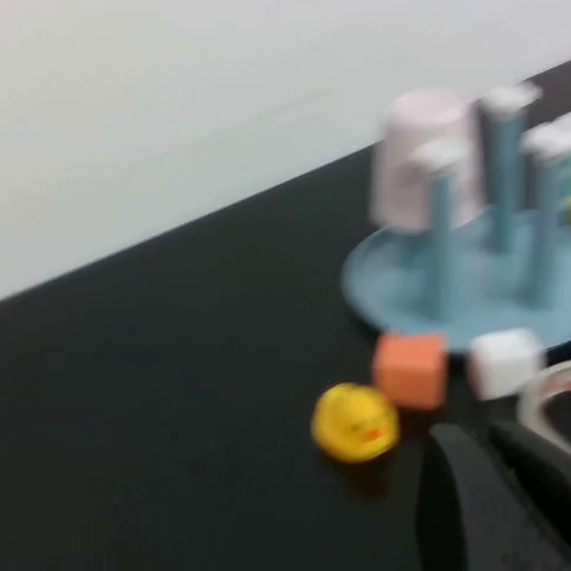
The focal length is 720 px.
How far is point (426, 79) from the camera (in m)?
0.741
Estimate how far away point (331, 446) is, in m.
0.429
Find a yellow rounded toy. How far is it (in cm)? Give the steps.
Location: (356, 427)
Edge pixels: (355, 384), (355, 462)
Size in pixels = 462 - 384 = 78 px
Real size: about 4.7 cm
Distance = focal length * real size / size in pixels = 720 * 4.7 / 78 = 43.4 cm
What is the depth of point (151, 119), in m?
0.611
